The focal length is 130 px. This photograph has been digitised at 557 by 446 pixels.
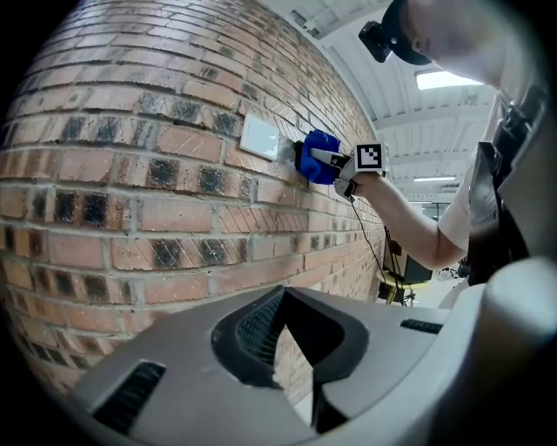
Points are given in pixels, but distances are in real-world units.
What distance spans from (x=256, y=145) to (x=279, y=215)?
16.2 centimetres

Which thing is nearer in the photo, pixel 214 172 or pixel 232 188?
pixel 214 172

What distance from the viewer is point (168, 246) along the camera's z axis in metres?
0.162

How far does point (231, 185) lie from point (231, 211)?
0.158 ft

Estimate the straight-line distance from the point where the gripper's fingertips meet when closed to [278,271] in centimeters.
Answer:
21.2

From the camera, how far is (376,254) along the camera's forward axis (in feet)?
4.061

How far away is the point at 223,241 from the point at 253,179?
135 mm

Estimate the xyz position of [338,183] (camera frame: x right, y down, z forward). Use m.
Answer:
(0.154, -0.103, 0.325)

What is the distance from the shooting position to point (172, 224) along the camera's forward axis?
16.6 cm

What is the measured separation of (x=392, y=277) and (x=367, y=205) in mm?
984

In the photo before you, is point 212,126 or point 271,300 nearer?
point 271,300

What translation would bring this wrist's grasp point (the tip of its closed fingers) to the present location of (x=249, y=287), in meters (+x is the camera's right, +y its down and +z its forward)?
(-0.073, 0.084, 0.147)

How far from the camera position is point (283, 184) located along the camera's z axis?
31.1 cm

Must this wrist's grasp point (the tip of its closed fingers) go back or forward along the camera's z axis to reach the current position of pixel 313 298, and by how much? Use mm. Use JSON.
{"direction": "back", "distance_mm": 27}

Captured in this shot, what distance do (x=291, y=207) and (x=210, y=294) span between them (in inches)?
10.29

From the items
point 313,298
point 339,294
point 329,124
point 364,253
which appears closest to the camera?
point 313,298

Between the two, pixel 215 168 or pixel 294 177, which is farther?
pixel 294 177

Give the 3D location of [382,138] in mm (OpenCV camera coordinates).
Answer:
(2056, -1697, 1976)

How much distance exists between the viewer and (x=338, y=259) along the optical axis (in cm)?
54.2

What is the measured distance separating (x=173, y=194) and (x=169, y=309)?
188 millimetres

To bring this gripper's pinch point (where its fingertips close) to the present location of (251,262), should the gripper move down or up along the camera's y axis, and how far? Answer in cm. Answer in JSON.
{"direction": "down", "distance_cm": 3.0}

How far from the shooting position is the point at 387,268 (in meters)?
1.231

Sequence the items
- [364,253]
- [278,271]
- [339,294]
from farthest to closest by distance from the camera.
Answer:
[364,253] → [339,294] → [278,271]

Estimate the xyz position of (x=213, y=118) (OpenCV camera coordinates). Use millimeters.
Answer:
(-125, -196, 192)

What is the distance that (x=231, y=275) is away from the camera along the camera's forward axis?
0.759 feet

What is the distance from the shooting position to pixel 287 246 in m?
0.327

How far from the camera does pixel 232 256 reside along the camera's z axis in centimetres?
23.3
